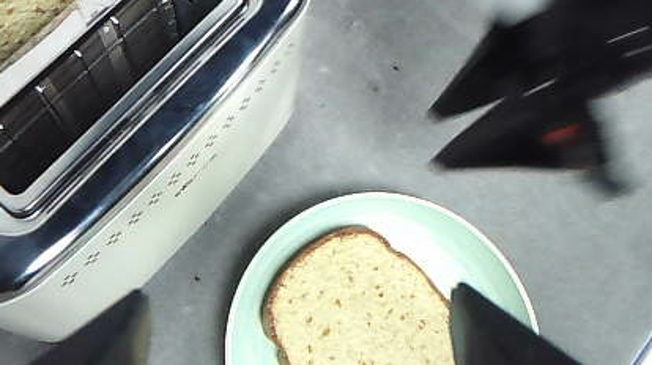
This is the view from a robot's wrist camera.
Q: Which half of the photo should I crop off to remove the toaster, left or right? Answer in JSON.
A: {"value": "left"}
Q: Panning which way, left or right, would be sensible if you want the toaster centred in the shot? Answer in JSON.
A: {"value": "left"}
